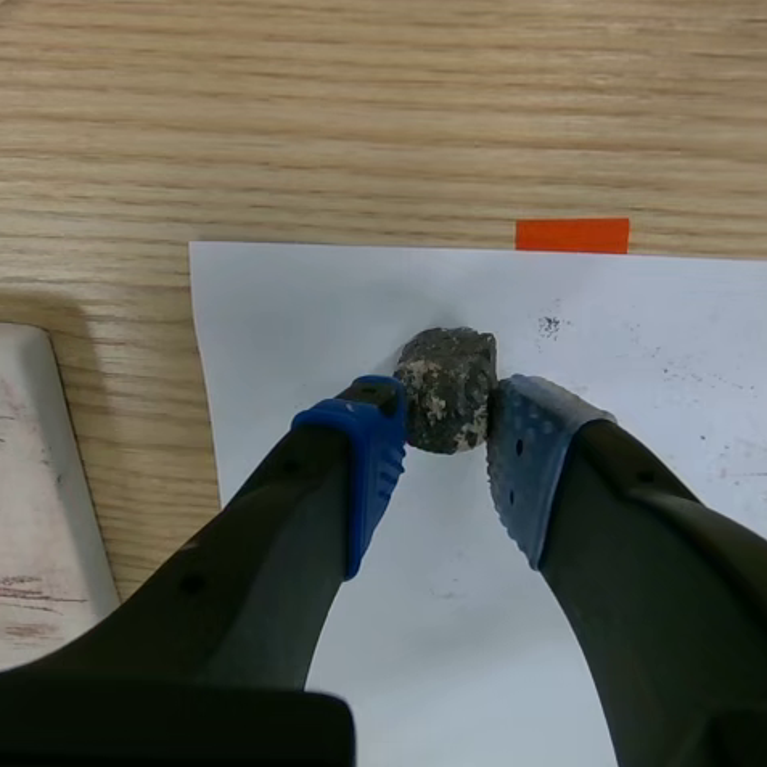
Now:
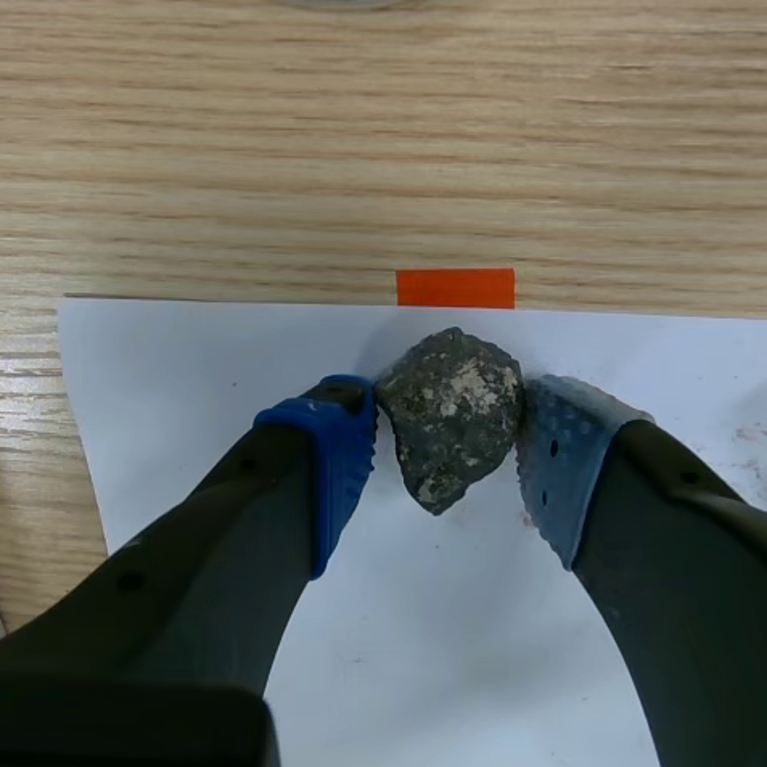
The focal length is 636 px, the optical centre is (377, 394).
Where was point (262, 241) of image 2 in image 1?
[390, 191]
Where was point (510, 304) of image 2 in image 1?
[623, 250]
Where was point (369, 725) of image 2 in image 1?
[451, 663]
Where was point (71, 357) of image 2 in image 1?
[195, 304]
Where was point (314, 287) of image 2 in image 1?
[436, 236]
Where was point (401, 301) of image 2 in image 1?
[518, 247]
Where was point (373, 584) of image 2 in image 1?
[468, 526]
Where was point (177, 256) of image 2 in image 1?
[306, 205]
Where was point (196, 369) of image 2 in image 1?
[316, 315]
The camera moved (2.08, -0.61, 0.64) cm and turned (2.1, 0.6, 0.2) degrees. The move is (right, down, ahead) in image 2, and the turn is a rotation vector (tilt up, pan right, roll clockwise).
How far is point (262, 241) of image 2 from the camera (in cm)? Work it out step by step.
Same point in image 1: (390, 191)
Lens distortion: small
Corrected for the turn = (390, 191) rotated by (-2.1, -0.6, -0.2) degrees = (383, 216)
Shift in x = 383 - 262 = 121 px
Pixels from centre = 383 - 377 = 6 px
Depth = (focal length × move right - pixels from centre × move ahead) / shift = (636 × 2.08 - 6 × 0.64) / 121 = (1322.88 - 3.84) / 121 = 1319.04 / 121 = 10.9 cm
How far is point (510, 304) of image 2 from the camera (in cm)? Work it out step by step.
Same point in image 1: (623, 250)
Lens distortion: small
Corrected for the turn = (623, 250) rotated by (-2.1, -0.6, -0.2) degrees = (613, 274)
Shift in x = 613 - 510 = 103 px
Pixels from centre = 613 - 377 = 236 px
Depth = (focal length × move right - pixels from centre × move ahead) / shift = (636 × 2.08 - 236 × 0.64) / 103 = (1322.88 - 151.04) / 103 = 1171.84 / 103 = 11.4 cm
